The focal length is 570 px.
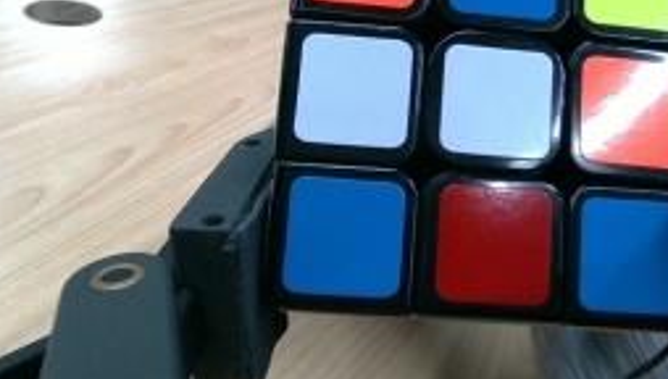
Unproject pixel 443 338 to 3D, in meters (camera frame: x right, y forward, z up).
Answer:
(0.047, 0.243, -0.063)

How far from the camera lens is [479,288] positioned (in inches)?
3.25

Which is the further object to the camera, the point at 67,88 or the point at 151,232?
the point at 67,88

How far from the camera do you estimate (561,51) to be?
83 millimetres

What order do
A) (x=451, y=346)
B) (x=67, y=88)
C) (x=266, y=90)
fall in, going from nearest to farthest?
(x=451, y=346), (x=67, y=88), (x=266, y=90)

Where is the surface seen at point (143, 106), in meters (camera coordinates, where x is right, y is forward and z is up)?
(-0.110, 0.347, 0.049)

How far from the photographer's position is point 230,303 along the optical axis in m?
0.08

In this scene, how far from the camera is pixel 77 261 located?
247 millimetres

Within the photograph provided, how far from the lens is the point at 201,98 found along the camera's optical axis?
0.37 meters

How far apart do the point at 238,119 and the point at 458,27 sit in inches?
11.12

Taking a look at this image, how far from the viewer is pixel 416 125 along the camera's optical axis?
0.277 feet

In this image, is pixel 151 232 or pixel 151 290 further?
pixel 151 232

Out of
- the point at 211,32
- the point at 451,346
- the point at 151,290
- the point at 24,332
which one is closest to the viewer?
the point at 151,290

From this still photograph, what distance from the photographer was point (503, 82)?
8.3 cm

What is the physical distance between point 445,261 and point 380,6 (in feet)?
0.13

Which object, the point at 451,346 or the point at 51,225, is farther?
the point at 51,225

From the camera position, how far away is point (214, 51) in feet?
1.39

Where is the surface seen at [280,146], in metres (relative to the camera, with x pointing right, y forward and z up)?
(-0.008, 0.086, 0.007)

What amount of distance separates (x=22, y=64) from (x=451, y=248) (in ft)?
1.17

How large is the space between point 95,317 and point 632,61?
8.0 cm

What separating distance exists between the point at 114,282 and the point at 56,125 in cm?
27.3

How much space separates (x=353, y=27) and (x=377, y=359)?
0.17 m

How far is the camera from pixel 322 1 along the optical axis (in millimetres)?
85
